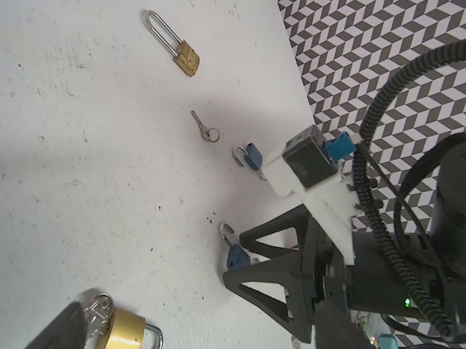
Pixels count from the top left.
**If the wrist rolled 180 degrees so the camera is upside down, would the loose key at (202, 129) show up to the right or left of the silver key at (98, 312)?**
left

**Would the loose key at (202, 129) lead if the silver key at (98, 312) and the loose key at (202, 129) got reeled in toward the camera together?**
no

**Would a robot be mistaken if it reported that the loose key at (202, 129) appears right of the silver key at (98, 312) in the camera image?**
no

